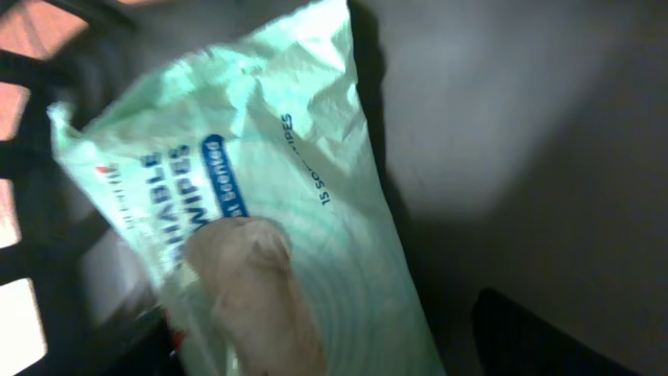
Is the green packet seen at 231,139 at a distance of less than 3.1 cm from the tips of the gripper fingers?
No
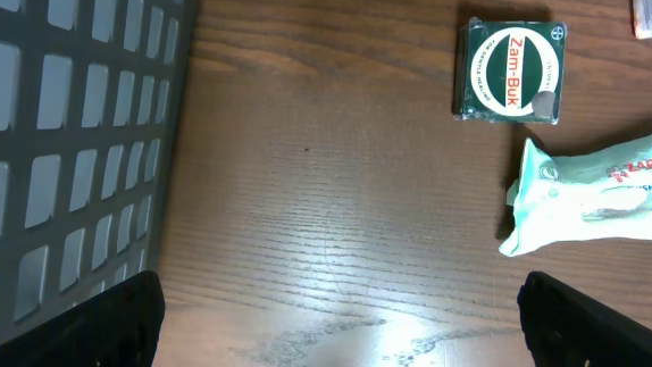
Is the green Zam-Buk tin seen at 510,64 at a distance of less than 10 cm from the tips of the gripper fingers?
No
